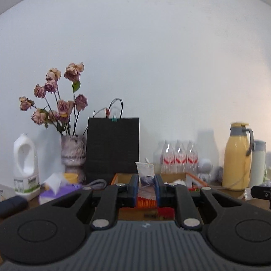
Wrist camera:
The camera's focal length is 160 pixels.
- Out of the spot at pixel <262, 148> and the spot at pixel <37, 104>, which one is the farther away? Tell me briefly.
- The spot at pixel <37, 104>.
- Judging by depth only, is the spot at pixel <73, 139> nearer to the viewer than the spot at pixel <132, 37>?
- Yep.
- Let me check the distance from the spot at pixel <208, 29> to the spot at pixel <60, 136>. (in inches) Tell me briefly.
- They're about 47.2 in apart.
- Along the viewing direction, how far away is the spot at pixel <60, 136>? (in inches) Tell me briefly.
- 33.1 in or so.
